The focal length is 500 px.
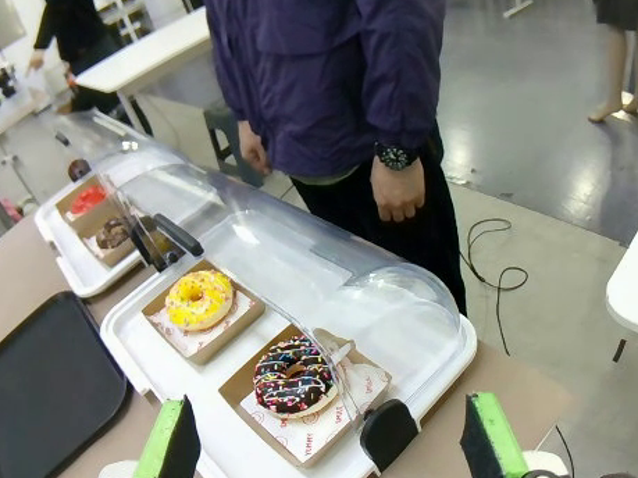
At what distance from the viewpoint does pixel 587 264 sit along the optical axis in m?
1.58

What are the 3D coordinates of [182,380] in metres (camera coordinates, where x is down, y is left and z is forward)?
(0.172, 0.170, 0.590)

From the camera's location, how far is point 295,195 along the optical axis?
241.8 centimetres

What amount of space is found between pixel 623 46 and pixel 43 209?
2383mm

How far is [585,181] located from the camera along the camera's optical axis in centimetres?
197.2

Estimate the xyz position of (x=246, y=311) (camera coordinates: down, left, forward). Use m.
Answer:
(0.092, 0.092, 0.628)

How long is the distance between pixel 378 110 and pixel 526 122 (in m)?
2.05

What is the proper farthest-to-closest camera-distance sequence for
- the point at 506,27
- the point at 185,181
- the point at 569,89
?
the point at 506,27 > the point at 569,89 > the point at 185,181

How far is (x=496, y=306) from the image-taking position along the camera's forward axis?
1.58m

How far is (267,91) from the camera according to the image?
2.520 feet

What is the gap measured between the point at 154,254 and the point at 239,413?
0.995 ft

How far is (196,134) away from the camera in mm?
3305

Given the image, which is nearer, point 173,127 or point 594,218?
point 594,218

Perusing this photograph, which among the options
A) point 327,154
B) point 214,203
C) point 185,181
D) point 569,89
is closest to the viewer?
point 214,203

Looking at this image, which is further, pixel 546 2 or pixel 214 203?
pixel 546 2

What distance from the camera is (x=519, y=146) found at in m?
2.29

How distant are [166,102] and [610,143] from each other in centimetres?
336.5

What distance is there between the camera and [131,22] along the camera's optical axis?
4161 millimetres

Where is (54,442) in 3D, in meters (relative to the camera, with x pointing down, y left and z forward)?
(0.269, 0.361, 0.576)

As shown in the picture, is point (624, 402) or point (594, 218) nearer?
point (624, 402)

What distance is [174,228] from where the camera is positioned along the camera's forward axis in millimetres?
472

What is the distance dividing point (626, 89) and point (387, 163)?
2.19 metres

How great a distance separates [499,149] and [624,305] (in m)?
1.97
